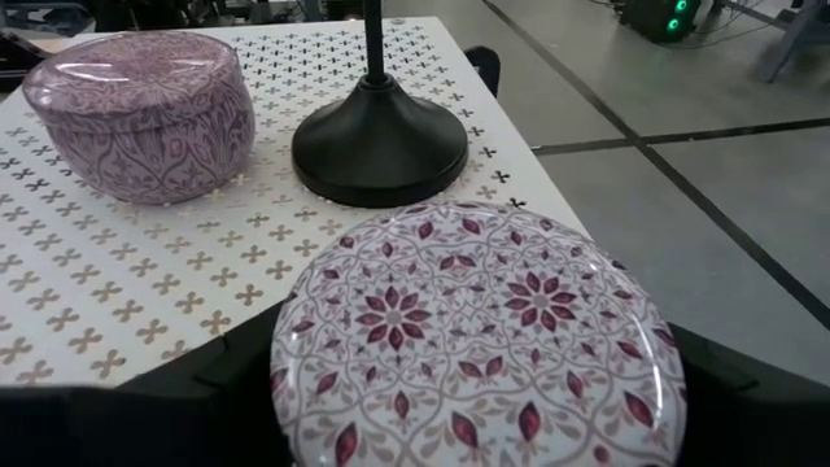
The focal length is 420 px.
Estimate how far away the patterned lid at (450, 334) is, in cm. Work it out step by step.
Physical size ≈ 6.4 cm
Edges: (274, 334), (669, 334)
Size in the image = 669 - 274 = 395 px
Depth = focal length * physical size / size in the image = 420 * 6.4 / 395 = 6.8 cm
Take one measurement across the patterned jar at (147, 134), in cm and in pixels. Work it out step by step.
Physical size ≈ 6.0 cm
Edges: (120, 36), (167, 202)
Size in the image = sqrt((167 - 120)^2 + (202 - 36)^2) = 173 px
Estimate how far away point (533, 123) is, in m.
2.10
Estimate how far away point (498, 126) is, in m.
0.18
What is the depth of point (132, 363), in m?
0.10
